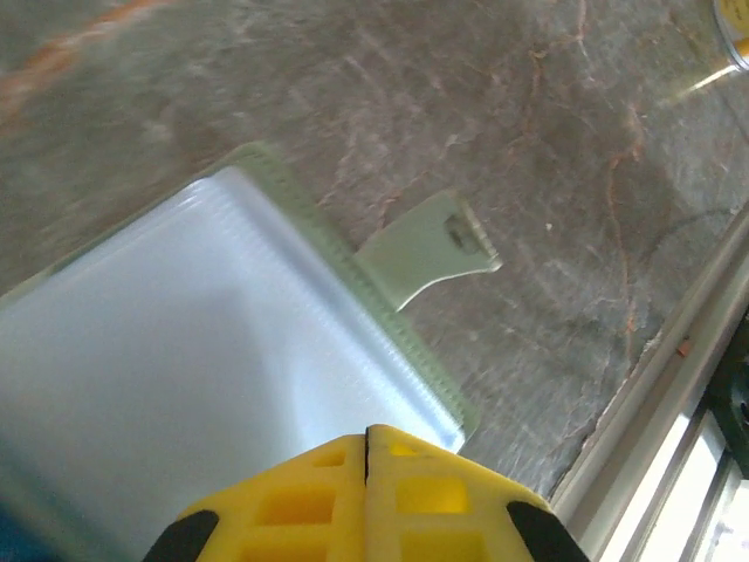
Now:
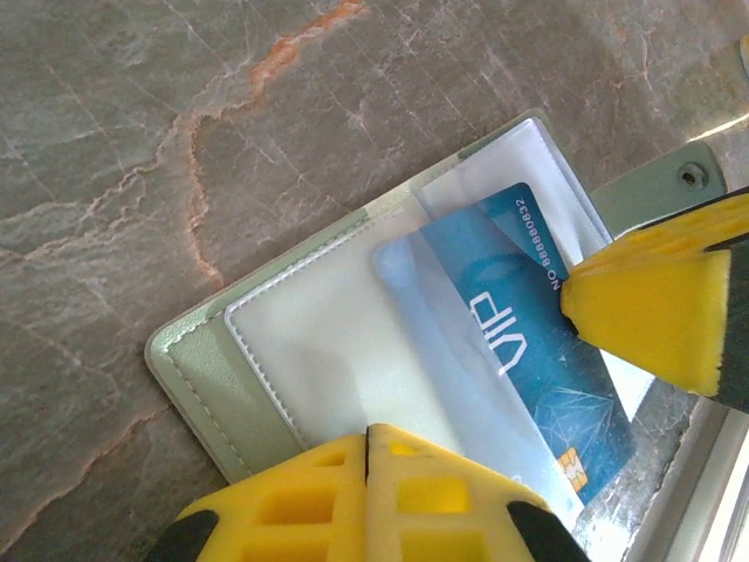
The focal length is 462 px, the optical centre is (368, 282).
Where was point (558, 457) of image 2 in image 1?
hidden
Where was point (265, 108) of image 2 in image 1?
[22, 129]
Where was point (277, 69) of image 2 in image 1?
[40, 81]
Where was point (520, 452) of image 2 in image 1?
hidden
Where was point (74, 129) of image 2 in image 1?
out of view
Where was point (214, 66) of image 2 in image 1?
out of view
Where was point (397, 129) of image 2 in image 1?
[217, 136]
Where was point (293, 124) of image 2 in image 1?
[64, 145]
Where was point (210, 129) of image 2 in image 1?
out of view
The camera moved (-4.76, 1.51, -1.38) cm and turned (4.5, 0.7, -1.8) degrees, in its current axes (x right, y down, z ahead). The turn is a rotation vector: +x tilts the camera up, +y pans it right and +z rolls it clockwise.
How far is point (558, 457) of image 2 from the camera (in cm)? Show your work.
In image 1: hidden, so can't triangulate
Depth by eye ≈ 12.0 cm
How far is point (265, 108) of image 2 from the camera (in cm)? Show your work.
In image 1: (22, 129)
Lens distortion: small
Corrected for the turn = (22, 129) rotated by (-4.5, -0.7, 1.8) degrees = (26, 157)
Shift in x = 26 - 265 = -239 px
Pixels from centre = 26 - 368 = -342 px
Depth = (focal length * move right - pixels from centre * move ahead) / shift = (462 * (-4.76) - (-342) * (-1.38)) / (-239) = (-2199.12 - 471.96) / (-239) = -2671.08 / (-239) = 11.2 cm
